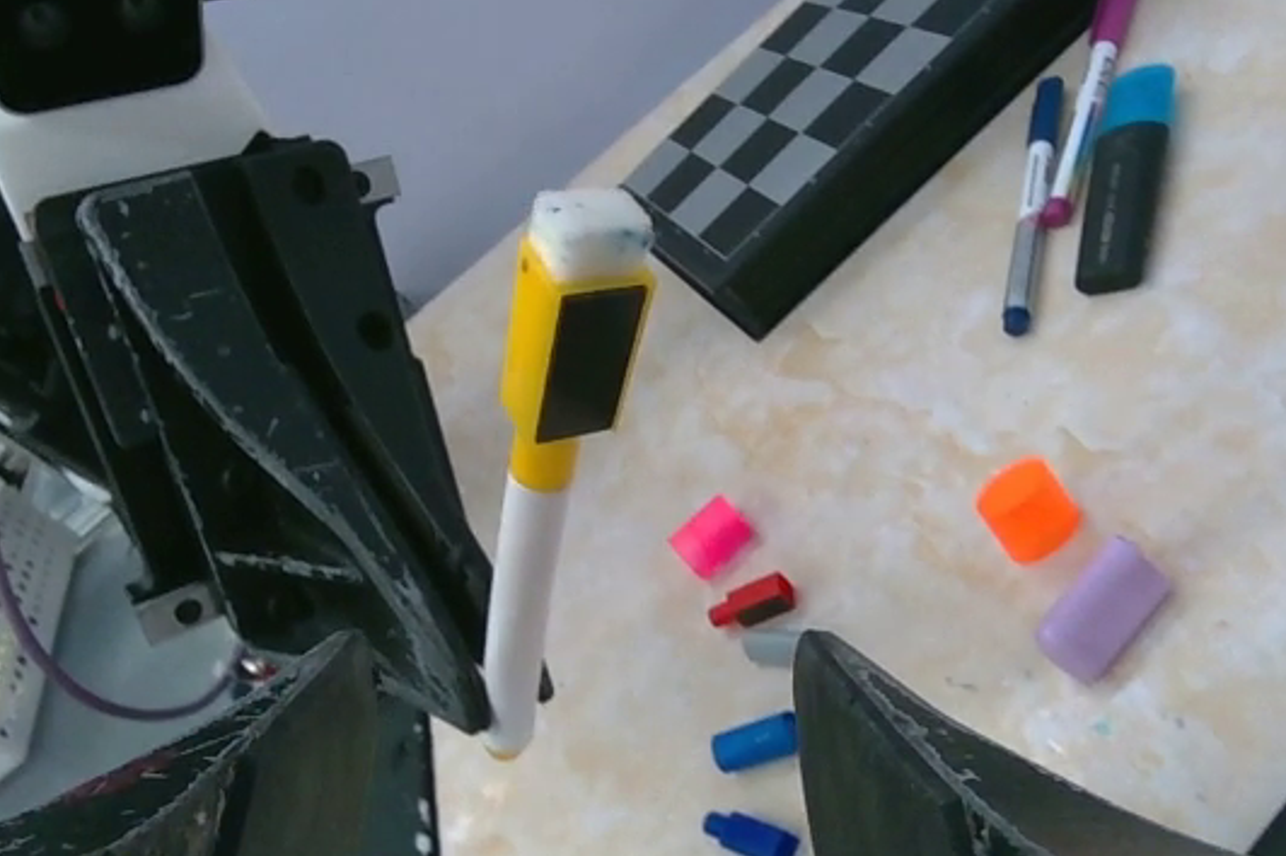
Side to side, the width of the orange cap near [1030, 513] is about 2.5cm.
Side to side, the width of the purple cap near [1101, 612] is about 2.3cm.
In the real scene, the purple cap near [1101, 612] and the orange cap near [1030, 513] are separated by 4.1cm, point to point.
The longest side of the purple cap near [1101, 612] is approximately 4.0cm.
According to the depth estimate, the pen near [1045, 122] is 44.8cm from the camera.
